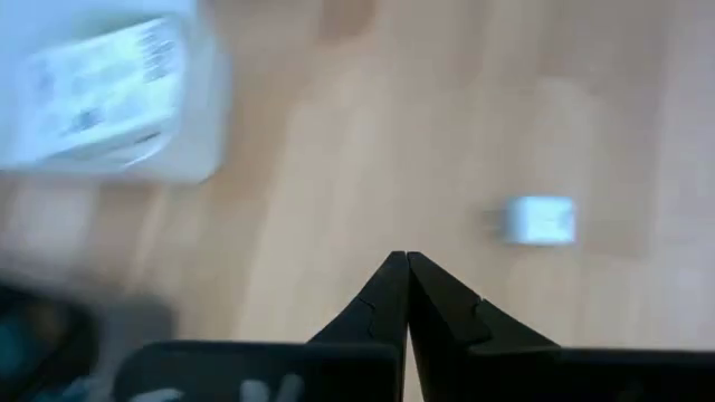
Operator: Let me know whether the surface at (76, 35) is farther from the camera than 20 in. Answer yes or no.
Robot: No
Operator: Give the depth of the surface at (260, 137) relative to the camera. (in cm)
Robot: 28.9
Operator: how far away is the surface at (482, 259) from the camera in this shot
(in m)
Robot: 0.263
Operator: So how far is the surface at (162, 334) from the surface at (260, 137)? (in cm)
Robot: 16.5
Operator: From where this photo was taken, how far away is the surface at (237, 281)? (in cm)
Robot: 26.9
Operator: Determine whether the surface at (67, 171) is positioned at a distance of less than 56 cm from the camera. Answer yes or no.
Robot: Yes
